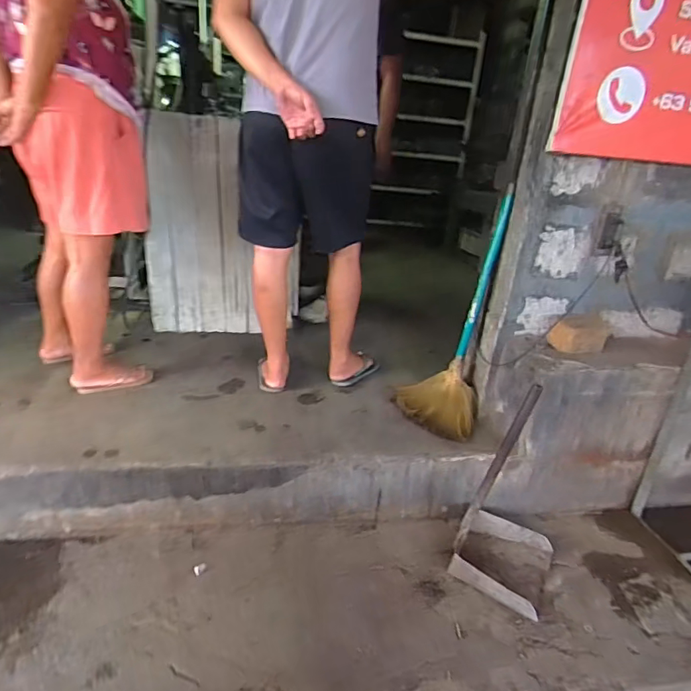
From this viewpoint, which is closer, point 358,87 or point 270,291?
point 358,87

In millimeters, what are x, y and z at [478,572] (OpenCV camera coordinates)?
(333, 573, 1215)

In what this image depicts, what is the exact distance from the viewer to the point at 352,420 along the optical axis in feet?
5.20

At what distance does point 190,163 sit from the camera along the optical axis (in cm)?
191.4

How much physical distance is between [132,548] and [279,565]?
40.3 centimetres

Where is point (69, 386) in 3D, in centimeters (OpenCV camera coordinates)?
(-91.5, 13.7, 160.0)

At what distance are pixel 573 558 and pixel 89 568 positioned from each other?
139.3cm

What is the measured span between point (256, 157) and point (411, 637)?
1283mm

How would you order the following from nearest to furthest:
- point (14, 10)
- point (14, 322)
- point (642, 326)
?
point (14, 10) → point (642, 326) → point (14, 322)

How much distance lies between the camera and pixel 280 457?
4.388 feet

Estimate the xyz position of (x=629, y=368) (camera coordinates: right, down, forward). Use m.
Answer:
(0.837, 0.068, 1.431)

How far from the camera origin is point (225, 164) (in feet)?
6.34

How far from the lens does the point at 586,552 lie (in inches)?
59.28

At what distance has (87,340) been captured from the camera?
5.055 feet

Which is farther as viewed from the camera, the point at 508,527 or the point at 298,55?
the point at 508,527

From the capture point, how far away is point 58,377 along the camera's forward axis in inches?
66.38

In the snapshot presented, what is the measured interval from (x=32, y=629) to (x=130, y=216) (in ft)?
3.79

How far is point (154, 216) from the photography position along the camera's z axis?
1.95m

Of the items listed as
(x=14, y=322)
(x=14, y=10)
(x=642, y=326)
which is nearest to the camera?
(x=14, y=10)

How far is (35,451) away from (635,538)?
1779 mm

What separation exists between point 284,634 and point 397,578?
0.35 meters

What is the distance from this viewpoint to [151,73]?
75.54 inches
